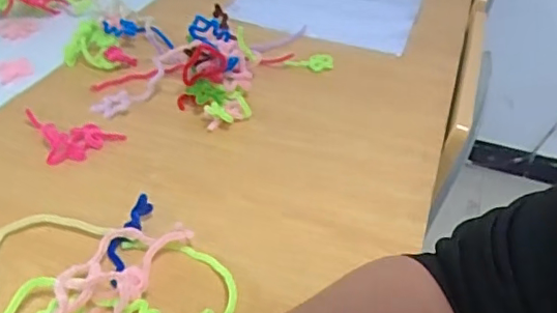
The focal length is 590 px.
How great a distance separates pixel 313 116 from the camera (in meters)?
0.78

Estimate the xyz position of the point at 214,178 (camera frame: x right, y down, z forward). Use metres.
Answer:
(-0.070, 0.024, 0.645)

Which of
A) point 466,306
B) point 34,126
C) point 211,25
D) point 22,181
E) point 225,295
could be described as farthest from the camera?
point 211,25

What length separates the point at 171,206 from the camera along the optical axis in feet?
1.96

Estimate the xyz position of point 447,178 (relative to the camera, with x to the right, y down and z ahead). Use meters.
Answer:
(0.203, 0.027, 0.704)

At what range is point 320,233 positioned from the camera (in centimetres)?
57.2

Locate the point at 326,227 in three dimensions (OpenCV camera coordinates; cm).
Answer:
(4.8, 7.0, 58.2)

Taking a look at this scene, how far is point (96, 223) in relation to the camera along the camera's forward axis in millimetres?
580

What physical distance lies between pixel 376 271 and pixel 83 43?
646 millimetres

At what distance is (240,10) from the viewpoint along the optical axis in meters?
1.22

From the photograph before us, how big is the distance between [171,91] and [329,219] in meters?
0.34

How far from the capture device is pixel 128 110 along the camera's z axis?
29.26 inches

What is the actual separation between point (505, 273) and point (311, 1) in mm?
920

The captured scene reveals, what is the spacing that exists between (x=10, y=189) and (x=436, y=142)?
496 millimetres

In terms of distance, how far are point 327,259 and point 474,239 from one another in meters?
0.21

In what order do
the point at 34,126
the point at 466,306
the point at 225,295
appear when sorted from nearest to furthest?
the point at 466,306 < the point at 225,295 < the point at 34,126

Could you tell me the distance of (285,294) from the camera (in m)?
0.51

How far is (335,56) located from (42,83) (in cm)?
43.9

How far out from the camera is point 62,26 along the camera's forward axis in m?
0.92

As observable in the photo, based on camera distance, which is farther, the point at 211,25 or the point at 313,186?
the point at 211,25

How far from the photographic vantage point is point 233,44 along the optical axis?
807mm

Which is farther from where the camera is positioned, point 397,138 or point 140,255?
point 397,138

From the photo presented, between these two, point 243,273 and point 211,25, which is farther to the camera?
point 211,25
